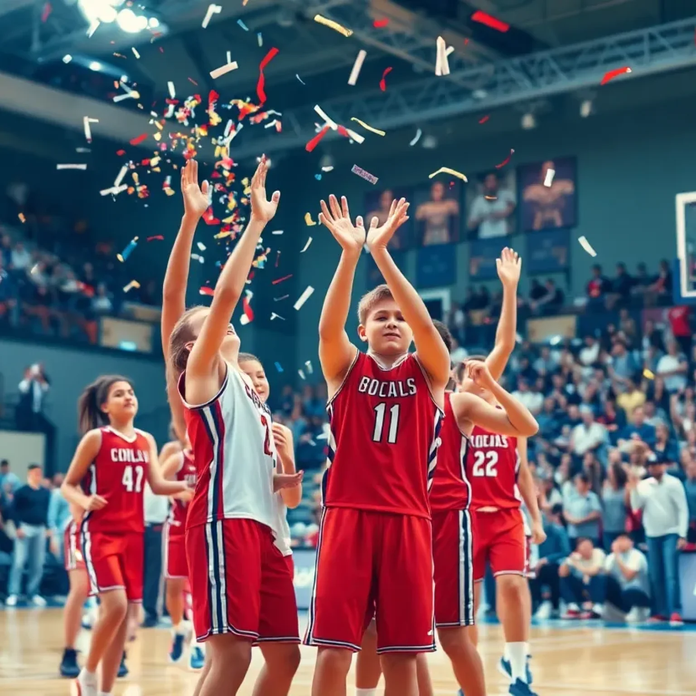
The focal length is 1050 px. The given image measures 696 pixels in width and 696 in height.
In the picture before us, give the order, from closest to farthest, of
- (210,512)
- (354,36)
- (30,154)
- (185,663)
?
(210,512) → (185,663) → (354,36) → (30,154)

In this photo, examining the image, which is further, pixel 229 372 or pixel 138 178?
pixel 138 178

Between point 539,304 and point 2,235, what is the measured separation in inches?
407

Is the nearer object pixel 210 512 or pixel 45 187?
pixel 210 512

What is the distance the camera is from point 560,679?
272 inches

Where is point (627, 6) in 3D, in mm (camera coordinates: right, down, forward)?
(4822, -5902, 18156)

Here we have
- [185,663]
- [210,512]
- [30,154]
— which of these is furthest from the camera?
[30,154]

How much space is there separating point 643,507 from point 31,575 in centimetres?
886

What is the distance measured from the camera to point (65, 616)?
7.41 metres

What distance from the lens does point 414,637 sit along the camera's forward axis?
357cm

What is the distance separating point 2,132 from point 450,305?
1010 centimetres

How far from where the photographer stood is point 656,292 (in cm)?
1734

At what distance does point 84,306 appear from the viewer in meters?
20.7

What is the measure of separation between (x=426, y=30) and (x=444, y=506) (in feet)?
45.9

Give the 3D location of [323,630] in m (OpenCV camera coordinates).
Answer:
(-0.08, 0.96, 3.56)

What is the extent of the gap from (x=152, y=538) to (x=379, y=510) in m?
10.1

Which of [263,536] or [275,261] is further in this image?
[275,261]

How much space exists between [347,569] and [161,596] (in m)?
9.95

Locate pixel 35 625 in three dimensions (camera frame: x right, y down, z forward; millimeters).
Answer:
(-3479, 3090, 11711)

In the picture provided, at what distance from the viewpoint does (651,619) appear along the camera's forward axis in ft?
39.1

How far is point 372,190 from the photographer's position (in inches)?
883

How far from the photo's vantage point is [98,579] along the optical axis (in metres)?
5.75

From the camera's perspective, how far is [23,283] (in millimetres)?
20078
